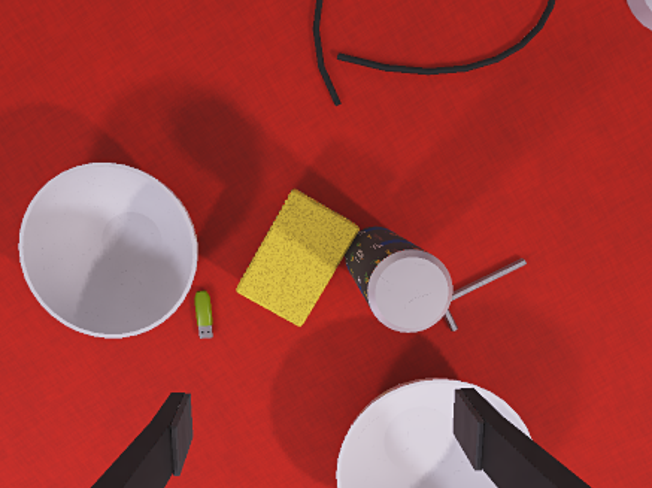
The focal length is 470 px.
> How far in front of the tool tip does the can at 399,279 sit along the gripper's axis, ignoring sideways offset in centimeters?
13.3
> Alignment to the bowl at 108,249, two components please: lateral and vertical. (Unit: centimeters) Positive means right and up.
(-17.2, 0.1)
> How far does the arm still need to advance before the fingertips are even with the bowl at 108,249 in centimeters?
26.4
> Euclidean distance, fingertips → the bowl at 421,476 in centimeters?
35.2
> How far to the left or right of where the gripper is pointing is the sponge at 297,257 in centimeters? Use signs: + is right.
-0.4
> Left or right of the gripper: the USB stick at 203,314?
left
